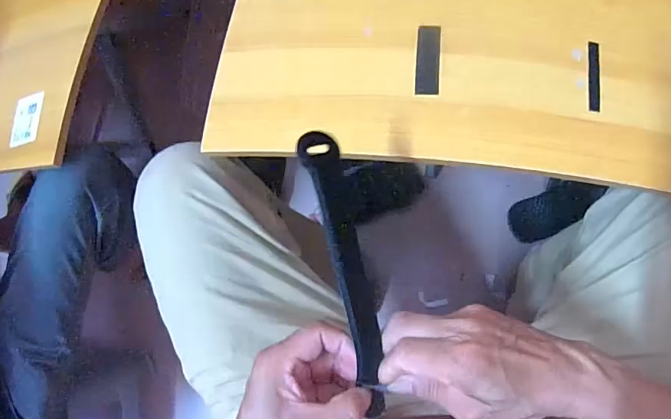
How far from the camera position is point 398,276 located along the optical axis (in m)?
0.847

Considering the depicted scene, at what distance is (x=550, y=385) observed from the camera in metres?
0.262

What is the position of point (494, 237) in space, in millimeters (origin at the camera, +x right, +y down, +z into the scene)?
(294, 48, 842)

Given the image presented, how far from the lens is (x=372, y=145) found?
14.75 inches

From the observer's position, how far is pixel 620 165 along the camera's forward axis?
343 millimetres

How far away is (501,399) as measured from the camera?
259 millimetres

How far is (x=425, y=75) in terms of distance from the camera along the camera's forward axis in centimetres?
38.1

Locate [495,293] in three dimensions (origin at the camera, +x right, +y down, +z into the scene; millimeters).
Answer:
(295, 152, 829)

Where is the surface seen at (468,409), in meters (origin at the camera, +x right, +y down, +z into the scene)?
(0.083, 0.125, 0.269)

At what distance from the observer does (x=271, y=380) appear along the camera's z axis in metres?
0.290

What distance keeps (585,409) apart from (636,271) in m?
0.167

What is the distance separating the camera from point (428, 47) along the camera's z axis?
387mm

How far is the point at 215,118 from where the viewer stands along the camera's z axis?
0.407m
